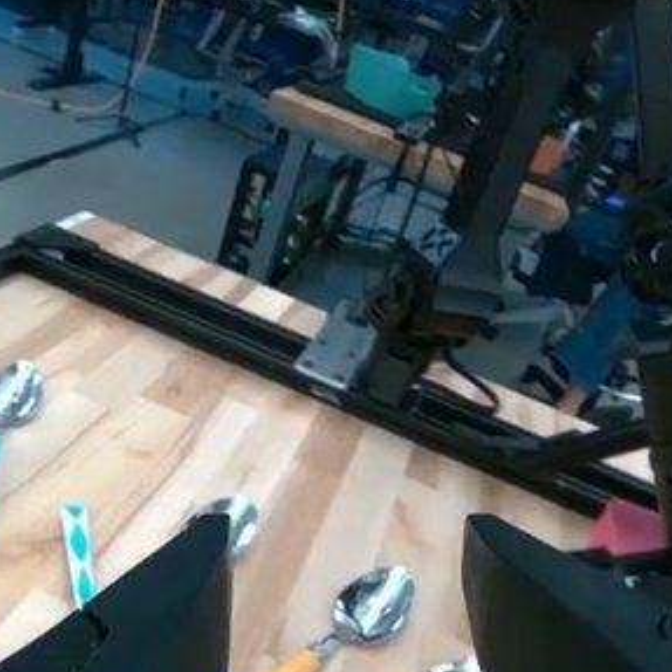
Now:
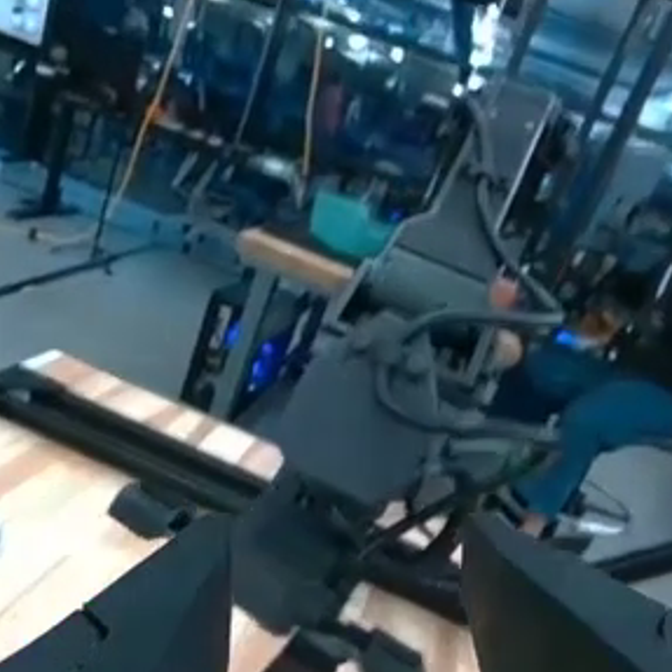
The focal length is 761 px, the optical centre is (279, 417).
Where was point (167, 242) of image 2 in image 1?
[195, 110]
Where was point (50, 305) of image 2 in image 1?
[79, 178]
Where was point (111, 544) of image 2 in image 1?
[151, 398]
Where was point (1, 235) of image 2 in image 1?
[23, 106]
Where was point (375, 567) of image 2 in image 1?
[419, 425]
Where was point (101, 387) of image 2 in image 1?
[137, 247]
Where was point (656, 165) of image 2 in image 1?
out of view
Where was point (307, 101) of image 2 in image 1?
out of view
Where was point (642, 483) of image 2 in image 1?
out of view
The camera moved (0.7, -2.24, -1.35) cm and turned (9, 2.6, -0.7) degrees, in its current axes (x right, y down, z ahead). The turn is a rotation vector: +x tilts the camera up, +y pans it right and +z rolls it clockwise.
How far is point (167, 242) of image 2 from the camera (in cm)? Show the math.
Same point in image 1: (195, 110)
Lens distortion: small
With the camera's turn undone = (195, 110) rotated by (-9, -2.6, 0.7) degrees = (168, 239)
Shift in y = 239 - 242 = -3 px, too small to triangulate
Depth by eye ~ 479.7 cm
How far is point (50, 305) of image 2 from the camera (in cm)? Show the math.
Same point in image 1: (79, 178)
Lens distortion: small
With the camera's turn undone = (79, 178) rotated by (-9, -2.6, 0.7) degrees = (52, 299)
Shift in y = 299 - 305 = -6 px, too small to triangulate
Depth by eye ~ 335.7 cm
